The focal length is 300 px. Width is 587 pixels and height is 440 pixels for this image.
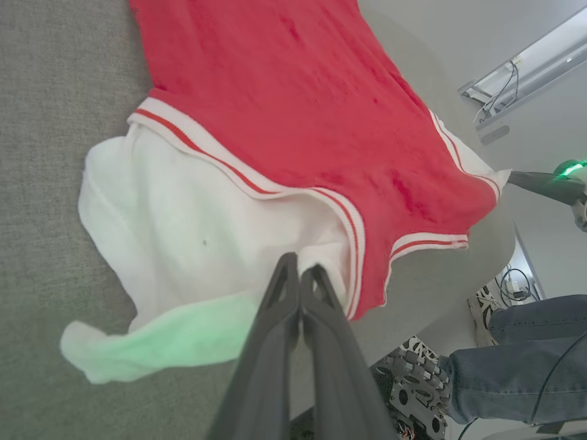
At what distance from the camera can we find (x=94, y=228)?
15.1 centimetres

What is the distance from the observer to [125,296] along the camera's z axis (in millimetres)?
152

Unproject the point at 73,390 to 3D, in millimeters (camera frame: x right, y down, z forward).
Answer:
(-98, 76, 130)

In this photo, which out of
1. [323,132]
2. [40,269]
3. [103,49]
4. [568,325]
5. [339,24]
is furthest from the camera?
[568,325]

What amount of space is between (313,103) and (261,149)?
3.70 inches

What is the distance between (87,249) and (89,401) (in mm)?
70

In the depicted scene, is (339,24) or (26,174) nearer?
(26,174)

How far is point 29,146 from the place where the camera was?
0.145 metres

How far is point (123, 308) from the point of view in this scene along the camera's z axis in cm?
15.0

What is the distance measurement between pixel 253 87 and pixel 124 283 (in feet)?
0.519

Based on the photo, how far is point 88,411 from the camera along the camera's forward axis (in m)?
0.131

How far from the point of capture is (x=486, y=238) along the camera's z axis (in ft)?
1.530

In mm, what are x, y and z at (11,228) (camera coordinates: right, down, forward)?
(-125, 4, 132)

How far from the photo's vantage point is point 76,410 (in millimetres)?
129

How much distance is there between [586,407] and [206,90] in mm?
802

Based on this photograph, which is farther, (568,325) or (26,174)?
(568,325)

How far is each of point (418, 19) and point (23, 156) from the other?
1060 mm

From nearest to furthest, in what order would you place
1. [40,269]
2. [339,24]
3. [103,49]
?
[40,269] → [103,49] → [339,24]

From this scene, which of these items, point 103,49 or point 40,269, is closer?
point 40,269

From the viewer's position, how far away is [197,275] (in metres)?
0.148

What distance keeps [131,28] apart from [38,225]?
14.1cm

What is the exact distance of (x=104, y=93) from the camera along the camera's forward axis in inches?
6.84

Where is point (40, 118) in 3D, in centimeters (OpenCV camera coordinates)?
(-12.6, -5.1, 15.1)
